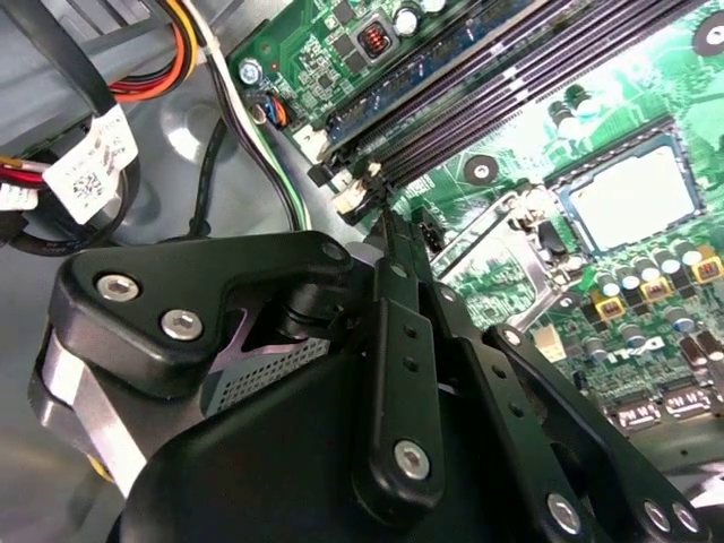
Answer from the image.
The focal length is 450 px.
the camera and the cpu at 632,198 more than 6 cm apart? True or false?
True
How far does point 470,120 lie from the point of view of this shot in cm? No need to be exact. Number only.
14
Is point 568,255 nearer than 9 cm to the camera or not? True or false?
False
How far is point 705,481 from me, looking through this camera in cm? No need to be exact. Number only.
17
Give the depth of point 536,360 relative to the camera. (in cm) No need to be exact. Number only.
11
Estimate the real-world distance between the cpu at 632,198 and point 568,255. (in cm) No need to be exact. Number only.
3
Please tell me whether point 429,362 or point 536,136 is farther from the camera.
point 536,136
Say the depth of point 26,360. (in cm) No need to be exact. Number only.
16
